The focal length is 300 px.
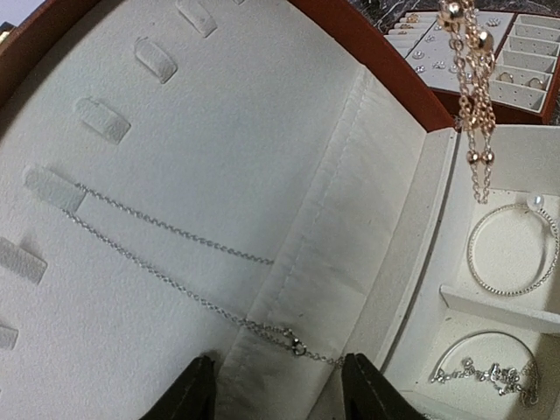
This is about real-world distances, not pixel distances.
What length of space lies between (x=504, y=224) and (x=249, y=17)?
18.1 centimetres

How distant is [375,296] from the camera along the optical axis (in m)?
0.117

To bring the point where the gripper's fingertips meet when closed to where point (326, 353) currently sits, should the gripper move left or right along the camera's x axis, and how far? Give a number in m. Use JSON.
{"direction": "right", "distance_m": 0.019}

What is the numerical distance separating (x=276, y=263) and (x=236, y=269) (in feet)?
0.048

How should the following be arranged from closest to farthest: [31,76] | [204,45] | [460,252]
[31,76] → [204,45] → [460,252]

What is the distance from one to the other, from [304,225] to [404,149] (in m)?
0.074

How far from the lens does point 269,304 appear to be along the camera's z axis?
9.8 cm

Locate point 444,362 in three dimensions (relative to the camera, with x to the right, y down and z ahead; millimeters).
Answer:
(95, 84, 133)

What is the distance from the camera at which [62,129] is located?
7.0cm

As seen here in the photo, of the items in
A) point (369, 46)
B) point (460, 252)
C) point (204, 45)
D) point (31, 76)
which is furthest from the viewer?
point (460, 252)

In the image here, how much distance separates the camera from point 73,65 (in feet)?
0.232

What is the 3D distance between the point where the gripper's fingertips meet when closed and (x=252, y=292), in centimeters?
2.9

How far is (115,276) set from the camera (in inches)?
3.03

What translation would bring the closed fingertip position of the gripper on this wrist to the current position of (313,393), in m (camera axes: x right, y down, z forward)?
(0.014, 0.019, 0.013)

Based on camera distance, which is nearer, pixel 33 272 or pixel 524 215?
pixel 33 272

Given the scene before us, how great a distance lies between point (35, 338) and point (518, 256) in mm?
224

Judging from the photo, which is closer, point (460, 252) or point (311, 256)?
point (311, 256)

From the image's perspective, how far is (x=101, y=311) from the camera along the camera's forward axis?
0.074 metres

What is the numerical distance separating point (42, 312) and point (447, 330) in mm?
186

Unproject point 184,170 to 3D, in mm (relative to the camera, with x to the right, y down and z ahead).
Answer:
(-27, -13, 89)

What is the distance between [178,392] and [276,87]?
0.107 meters

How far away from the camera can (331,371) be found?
0.358 ft

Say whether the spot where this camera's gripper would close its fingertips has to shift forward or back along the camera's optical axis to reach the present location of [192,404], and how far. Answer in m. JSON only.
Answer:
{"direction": "back", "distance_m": 0.025}

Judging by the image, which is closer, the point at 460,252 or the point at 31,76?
the point at 31,76

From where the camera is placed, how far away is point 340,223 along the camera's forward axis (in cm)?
11.4

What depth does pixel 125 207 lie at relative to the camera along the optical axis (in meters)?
0.080

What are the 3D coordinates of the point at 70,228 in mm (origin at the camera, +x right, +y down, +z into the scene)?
(-57, 5, 71)
